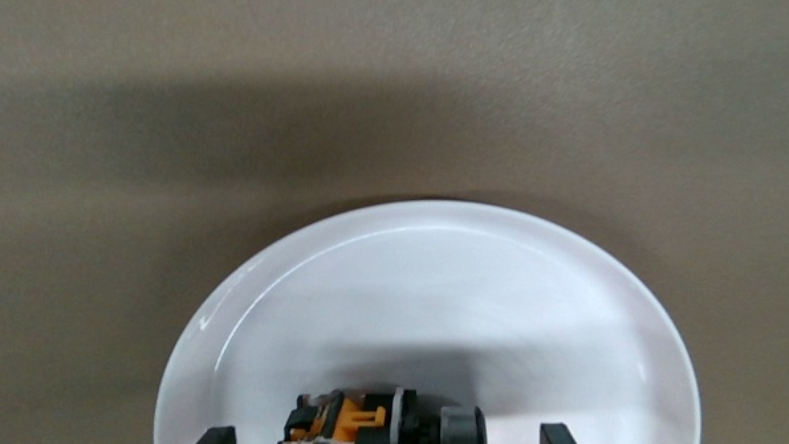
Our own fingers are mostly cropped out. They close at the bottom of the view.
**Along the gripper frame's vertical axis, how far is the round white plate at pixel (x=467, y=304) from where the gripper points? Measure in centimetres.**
Up: 3.9 centimetres.

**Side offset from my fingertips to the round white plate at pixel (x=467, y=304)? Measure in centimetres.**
Right: 2.6 centimetres.

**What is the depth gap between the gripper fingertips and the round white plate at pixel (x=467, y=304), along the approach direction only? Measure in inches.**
About 0.6 inches.

